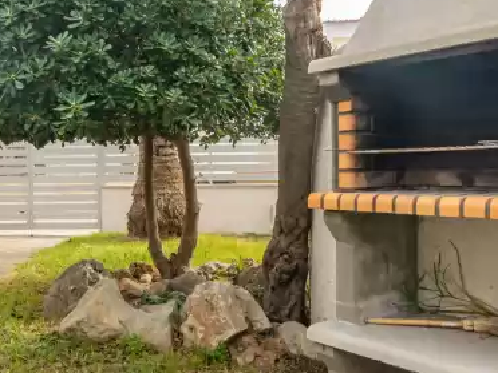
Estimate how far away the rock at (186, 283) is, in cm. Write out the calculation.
Edge pixels: (169, 291), (203, 275)
Actual size ≈ 31.1 cm
Apparent size = sqrt((203 - 169)^2 + (291 - 275)^2) = 38 px
Focal length ≈ 580 px
Distance = focal length * actual size / apparent size = 580 * 31.1 / 38 = 474.7 cm
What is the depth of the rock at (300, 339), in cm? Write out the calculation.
Edge pixels: (289, 321), (322, 361)
Actual size ≈ 32.5 cm
Apparent size = sqrt((322 - 289)^2 + (361 - 321)^2) = 52 px
Distance = focal length * actual size / apparent size = 580 * 32.5 / 52 = 362.5 cm
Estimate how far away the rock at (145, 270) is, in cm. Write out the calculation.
Edge pixels: (127, 268), (160, 277)
Actual size ≈ 35.5 cm
Apparent size = sqrt((160 - 127)^2 + (277 - 268)^2) = 34 px
Distance = focal length * actual size / apparent size = 580 * 35.5 / 34 = 605.6 cm
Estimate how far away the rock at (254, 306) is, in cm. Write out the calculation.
Edge pixels: (239, 285), (262, 331)
Actual size ≈ 34.0 cm
Apparent size = sqrt((262 - 239)^2 + (331 - 285)^2) = 51 px
Distance = focal length * actual size / apparent size = 580 * 34.0 / 51 = 386.7 cm
